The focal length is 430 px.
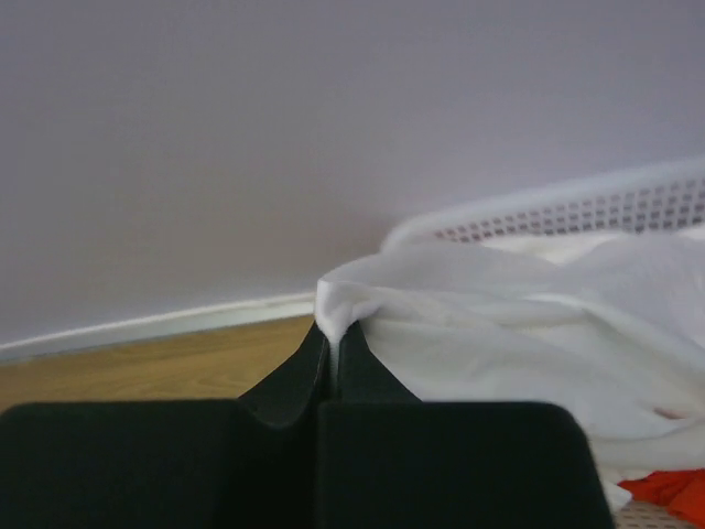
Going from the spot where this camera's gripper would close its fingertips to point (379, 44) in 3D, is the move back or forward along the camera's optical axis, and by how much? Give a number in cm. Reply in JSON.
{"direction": "forward", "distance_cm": 9.0}

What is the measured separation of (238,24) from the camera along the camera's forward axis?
228 mm

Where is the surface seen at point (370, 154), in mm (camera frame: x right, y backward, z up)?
(11, -319, 82)

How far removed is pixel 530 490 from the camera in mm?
30

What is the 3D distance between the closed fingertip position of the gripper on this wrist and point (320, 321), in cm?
1.6

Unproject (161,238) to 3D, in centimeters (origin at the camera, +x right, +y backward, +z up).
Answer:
(-19.0, -42.1, 2.8)

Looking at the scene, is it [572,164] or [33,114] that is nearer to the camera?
[33,114]

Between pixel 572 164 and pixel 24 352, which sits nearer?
pixel 572 164

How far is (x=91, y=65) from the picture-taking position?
0.249m

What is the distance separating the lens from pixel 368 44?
239 mm

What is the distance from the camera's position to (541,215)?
364mm

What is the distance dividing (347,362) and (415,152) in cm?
24.6

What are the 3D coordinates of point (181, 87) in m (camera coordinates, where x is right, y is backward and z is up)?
(-0.107, -0.264, 0.110)

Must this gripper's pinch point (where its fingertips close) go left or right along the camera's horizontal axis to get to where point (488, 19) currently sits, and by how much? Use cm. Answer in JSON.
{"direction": "right", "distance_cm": 7.6}

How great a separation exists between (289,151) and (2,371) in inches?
27.70

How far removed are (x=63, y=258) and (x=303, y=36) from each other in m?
0.379

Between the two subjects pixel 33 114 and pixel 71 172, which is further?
pixel 71 172

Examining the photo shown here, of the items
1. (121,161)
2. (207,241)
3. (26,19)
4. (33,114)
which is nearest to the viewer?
(26,19)

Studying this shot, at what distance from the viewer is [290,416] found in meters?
0.067

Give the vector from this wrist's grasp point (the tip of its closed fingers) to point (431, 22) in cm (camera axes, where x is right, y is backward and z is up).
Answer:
(4.6, -7.9, 14.9)

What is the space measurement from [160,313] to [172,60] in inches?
16.87

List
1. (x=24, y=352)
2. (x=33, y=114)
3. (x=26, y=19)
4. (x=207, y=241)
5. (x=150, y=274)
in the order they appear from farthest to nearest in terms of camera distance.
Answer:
(x=24, y=352), (x=150, y=274), (x=207, y=241), (x=33, y=114), (x=26, y=19)

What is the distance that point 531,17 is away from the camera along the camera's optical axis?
22.5 cm

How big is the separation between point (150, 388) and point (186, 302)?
12.2cm

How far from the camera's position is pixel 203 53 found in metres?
0.243

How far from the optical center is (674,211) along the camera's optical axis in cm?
35.1

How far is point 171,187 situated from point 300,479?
342mm
